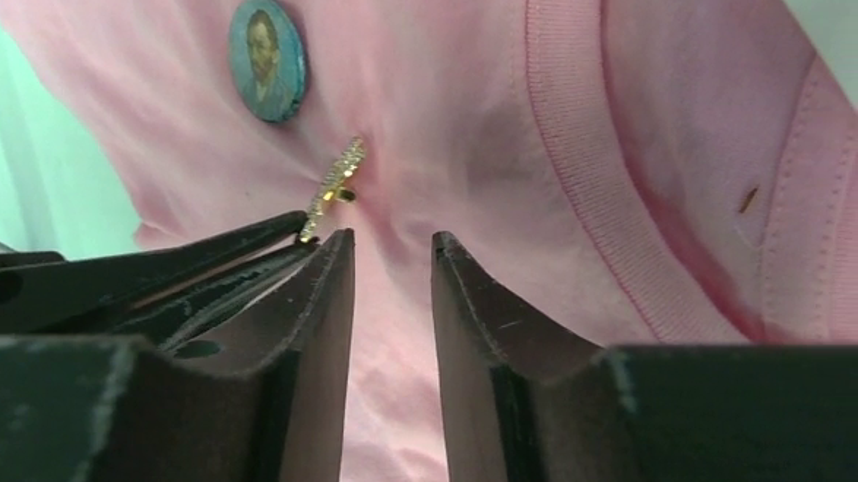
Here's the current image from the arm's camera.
1. Which sideways direction, right or left, would not bring the gripper nearer to the round portrait badge as the camera sees it?
1) right
2) left
1
2. If this photo were mirrored left to right, would the round portrait badge end up on the right half?
1) yes
2) no
1
